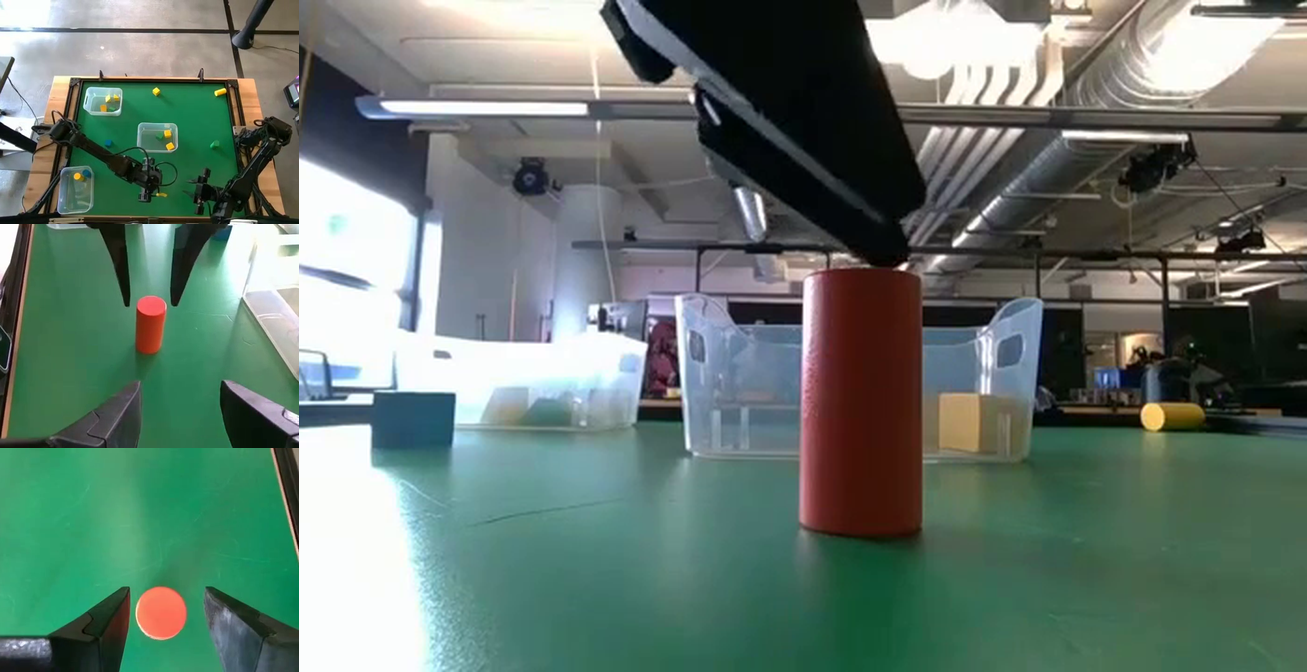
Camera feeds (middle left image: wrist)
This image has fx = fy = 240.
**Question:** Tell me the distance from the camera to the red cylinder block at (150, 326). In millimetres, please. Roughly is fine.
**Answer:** 232 mm.

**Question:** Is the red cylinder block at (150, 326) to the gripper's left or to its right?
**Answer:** Left for the red cylinder block at (150, 326).

